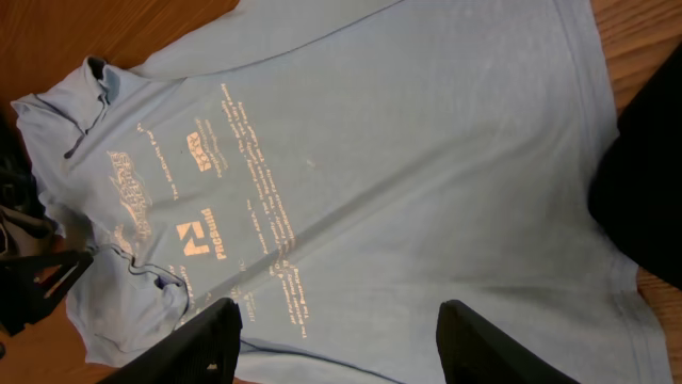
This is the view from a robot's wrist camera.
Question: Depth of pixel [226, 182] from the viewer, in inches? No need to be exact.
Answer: roughly 13 in

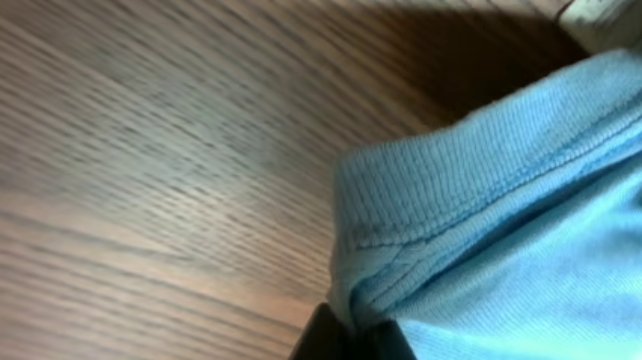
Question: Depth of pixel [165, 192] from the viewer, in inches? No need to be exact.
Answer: roughly 6 in

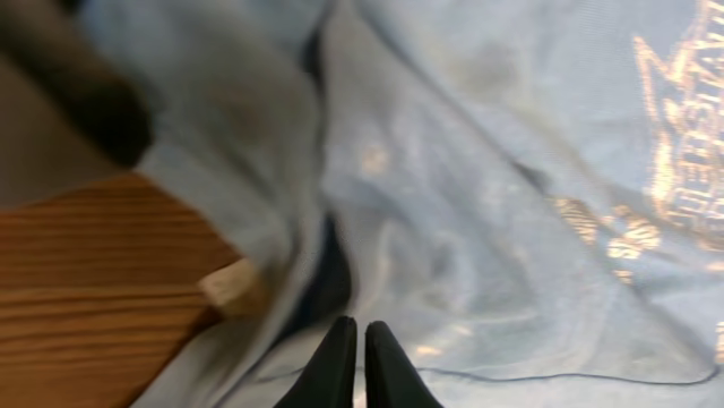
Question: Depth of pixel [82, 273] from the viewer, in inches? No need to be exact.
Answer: roughly 6 in

